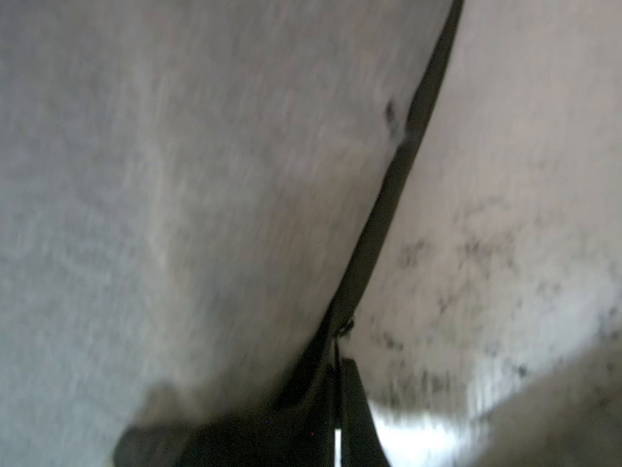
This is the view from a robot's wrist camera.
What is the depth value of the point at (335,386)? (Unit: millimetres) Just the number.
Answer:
86
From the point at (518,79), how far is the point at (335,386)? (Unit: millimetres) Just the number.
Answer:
110
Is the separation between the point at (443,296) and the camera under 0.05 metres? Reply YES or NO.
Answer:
NO
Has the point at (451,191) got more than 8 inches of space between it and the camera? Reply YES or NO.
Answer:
NO
